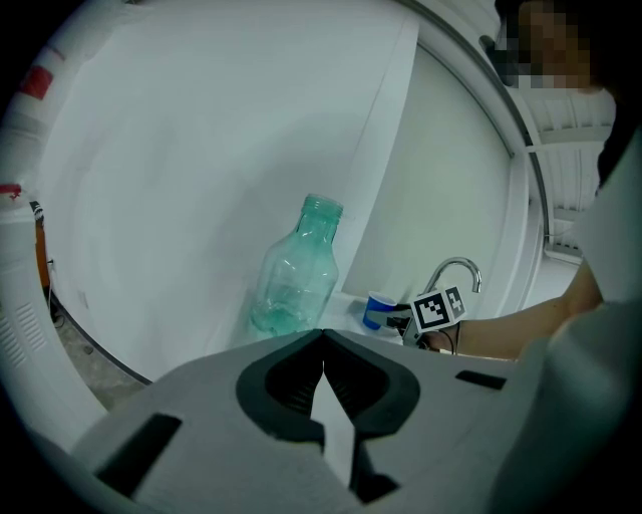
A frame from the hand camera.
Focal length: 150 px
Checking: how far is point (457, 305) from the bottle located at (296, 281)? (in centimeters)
27.8 centimeters
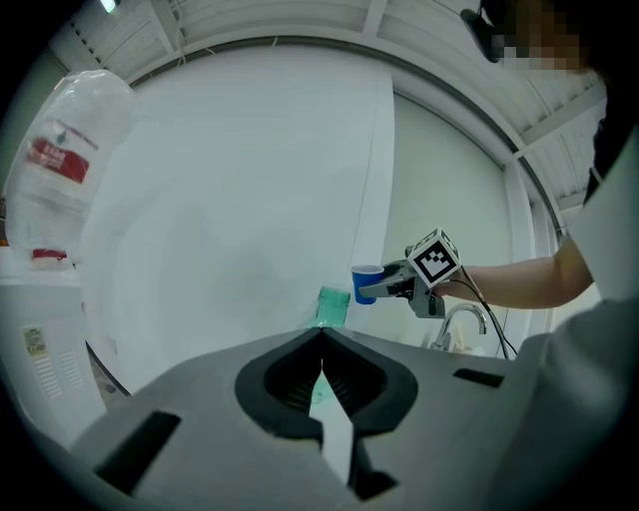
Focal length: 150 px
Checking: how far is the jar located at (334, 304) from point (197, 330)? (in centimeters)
44.0 centimeters
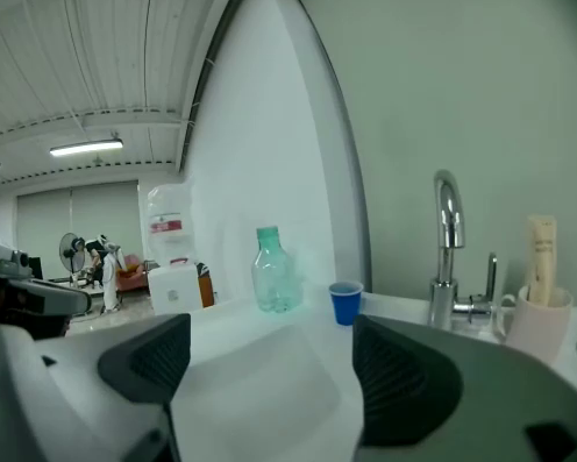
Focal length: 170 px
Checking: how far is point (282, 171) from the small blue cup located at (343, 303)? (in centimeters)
46.4 centimeters
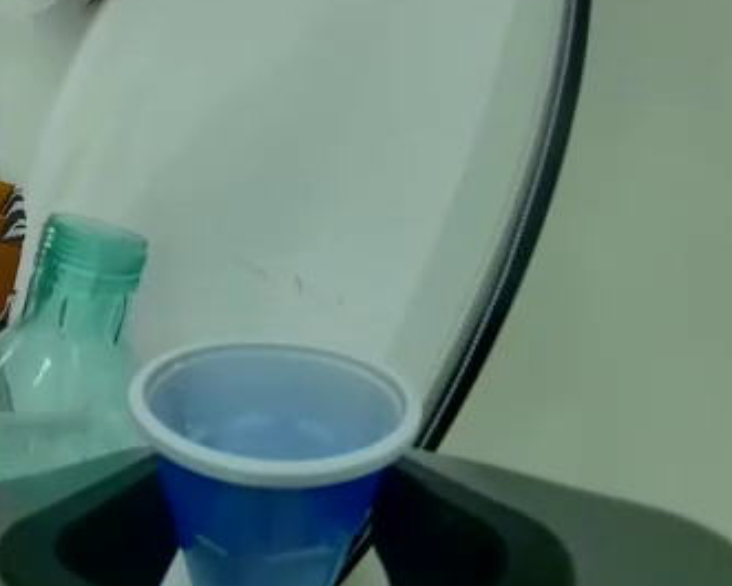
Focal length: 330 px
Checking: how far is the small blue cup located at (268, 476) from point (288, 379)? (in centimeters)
4.7 centimeters
